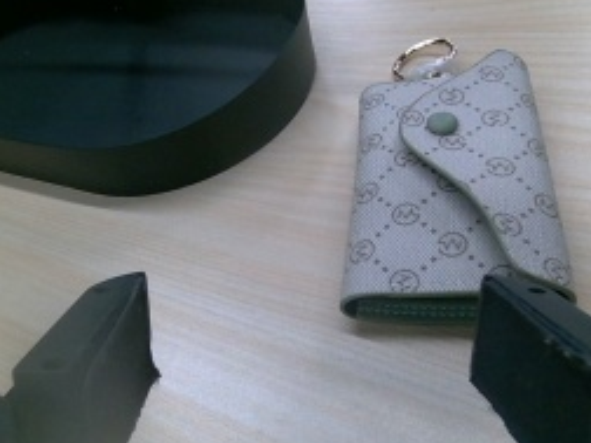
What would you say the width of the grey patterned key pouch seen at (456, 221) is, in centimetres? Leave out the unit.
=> 6.1
